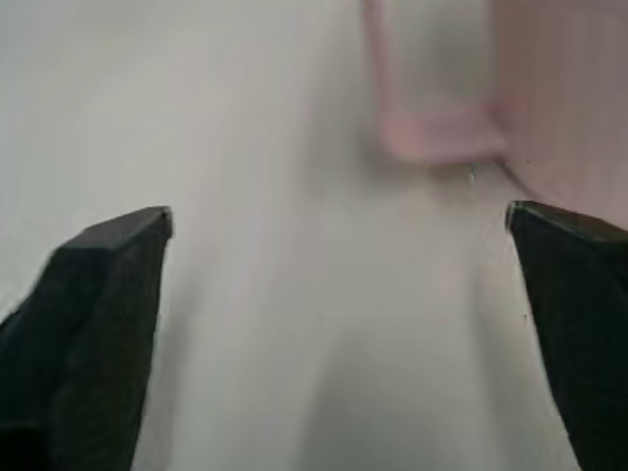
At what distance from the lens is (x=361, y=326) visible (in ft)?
0.471

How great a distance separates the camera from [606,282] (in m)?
0.071

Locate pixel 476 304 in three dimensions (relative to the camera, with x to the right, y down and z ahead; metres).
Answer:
(0.036, 0.015, 0.140)

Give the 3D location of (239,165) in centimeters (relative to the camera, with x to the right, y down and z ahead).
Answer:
(-2.2, -2.1, 18.1)

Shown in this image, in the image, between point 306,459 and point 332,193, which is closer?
point 306,459

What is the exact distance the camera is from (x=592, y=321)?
7.4 cm

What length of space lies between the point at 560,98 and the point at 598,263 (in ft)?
0.182

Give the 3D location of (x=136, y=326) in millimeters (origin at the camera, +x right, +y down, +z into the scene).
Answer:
(-23, 12, 83)

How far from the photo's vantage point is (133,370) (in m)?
0.081

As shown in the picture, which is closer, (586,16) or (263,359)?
(586,16)

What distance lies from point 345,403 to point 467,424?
0.98 inches

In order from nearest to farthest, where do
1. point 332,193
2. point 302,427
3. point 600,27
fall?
point 600,27
point 302,427
point 332,193

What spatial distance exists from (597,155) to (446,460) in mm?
66

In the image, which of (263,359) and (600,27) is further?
(263,359)

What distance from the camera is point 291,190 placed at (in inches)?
6.84

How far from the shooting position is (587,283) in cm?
7.5

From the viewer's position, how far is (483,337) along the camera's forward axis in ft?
0.442

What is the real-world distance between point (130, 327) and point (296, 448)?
6.2 cm

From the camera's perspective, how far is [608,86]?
108mm

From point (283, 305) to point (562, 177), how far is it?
0.070 metres

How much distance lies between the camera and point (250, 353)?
146mm

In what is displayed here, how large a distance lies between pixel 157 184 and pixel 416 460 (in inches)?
4.16

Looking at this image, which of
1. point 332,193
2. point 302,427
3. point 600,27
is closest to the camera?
point 600,27
